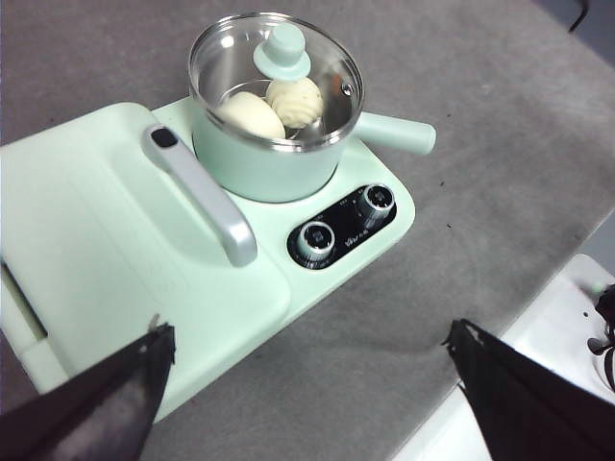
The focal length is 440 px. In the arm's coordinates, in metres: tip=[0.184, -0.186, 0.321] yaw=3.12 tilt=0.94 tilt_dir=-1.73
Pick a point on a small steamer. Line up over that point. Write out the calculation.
Small steamer: pixel (268, 155)
Going straight down, the gripper lands at: (252, 453)
Gap right in the image: about -0.010 m, after correcting for the viewing angle (in raw pixels, the point is right of the landing spot)
Gap up in the image: about 0.204 m
Image right, in the arm's axes = (cos(yaw), sin(yaw)) = (cos(3.12), sin(3.12)) = (-1.000, 0.022)
Image up, in the arm's axes = (-sin(yaw), cos(yaw)) = (-0.022, -1.000)
Move = gap right * image right + gap up * image up = -0.010 * (-1.000, 0.022) + 0.204 * (-0.022, -1.000) = (0.006, -0.204) m
New position = tip + move = (0.184, -0.186) + (0.006, -0.204) = (0.190, -0.390) m
Distance to move = sqrt(0.006^2 + (-0.204)^2) = 0.204 m
Lined up before moving (within 0.02 m)? 0.204 >= 0.02, so no
